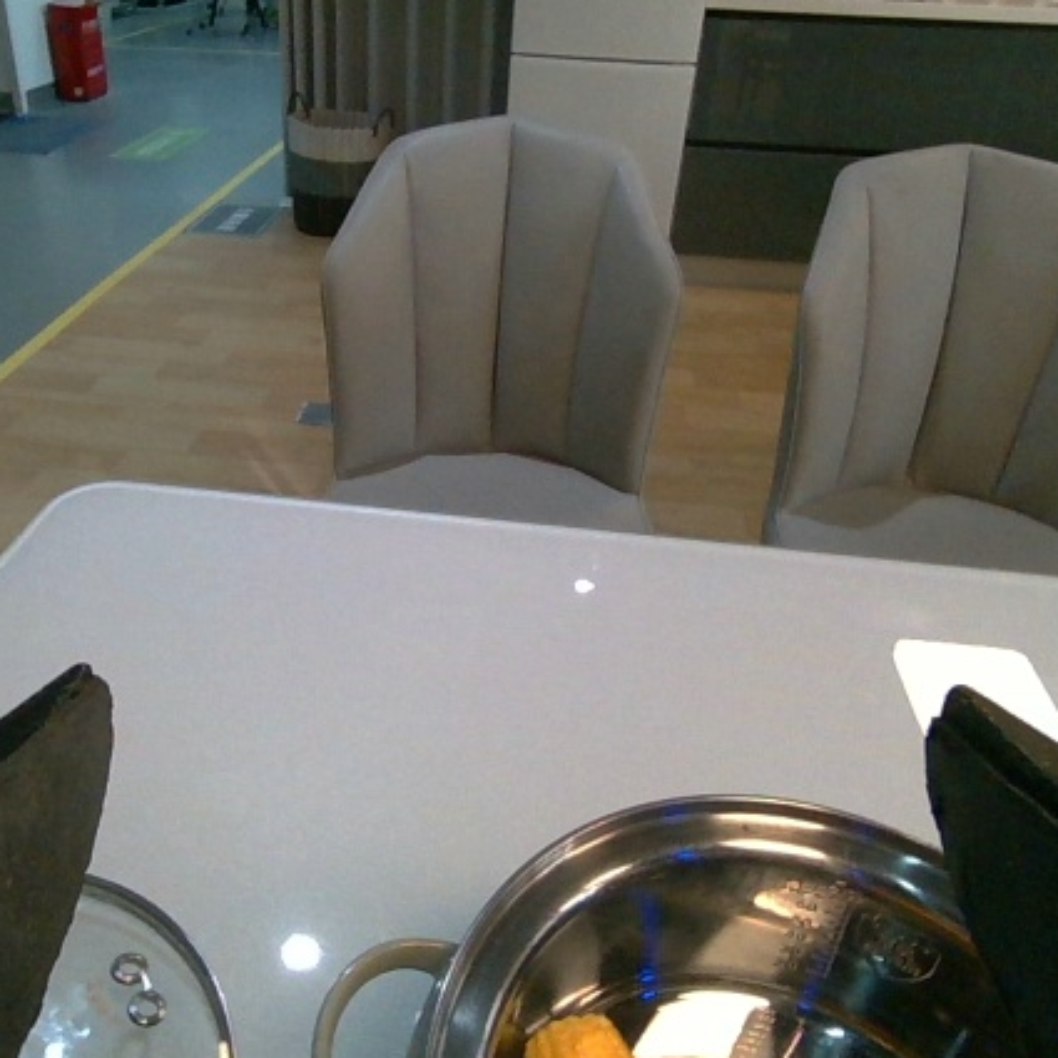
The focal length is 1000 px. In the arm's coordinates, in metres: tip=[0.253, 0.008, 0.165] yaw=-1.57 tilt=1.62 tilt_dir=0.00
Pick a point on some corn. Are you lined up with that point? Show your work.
Corn: at (588, 1049)
Going straight down, the gripper lands: below the picture
Gap right in the picture ≈ 0.057 m
Gap up in the picture ≈ 0.140 m
Picture right, in the arm's axes = (cos(yaw), sin(yaw)) = (cos(-1.57), sin(-1.57)) = (0.001, -1.000)
Picture up, in the arm's axes = (-sin(yaw), cos(yaw)) = (1.000, 0.001)
Move = gap right * picture right + gap up * picture up = 0.057 * (0.001, -1.000) + 0.140 * (1.000, 0.001) = (0.140, -0.057) m
New position = tip + move = (0.253, 0.008) + (0.140, -0.057) = (0.393, -0.049) m
Distance to move = sqrt(0.140^2 + (-0.057)^2) = 0.151 m
Lined up (within 0.02 m)? 0.151 >= 0.02, so no
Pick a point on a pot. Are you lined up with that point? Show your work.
Pot: at (725, 872)
Going straight down, the gripper lands: below the picture
Gap right in the picture ≈ 0.110 m
Gap up in the picture ≈ 0.182 m
Picture right, in the arm's axes = (cos(yaw), sin(yaw)) = (cos(-1.57), sin(-1.57)) = (0.001, -1.000)
Picture up, in the arm's axes = (-sin(yaw), cos(yaw)) = (1.000, 0.001)
Move = gap right * picture right + gap up * picture up = 0.110 * (0.001, -1.000) + 0.182 * (1.000, 0.001) = (0.182, -0.110) m
New position = tip + move = (0.253, 0.008) + (0.182, -0.110) = (0.435, -0.102) m
Distance to move = sqrt(0.182^2 + (-0.110)^2) = 0.213 m
Lined up (within 0.02 m)? 0.213 >= 0.02, so no
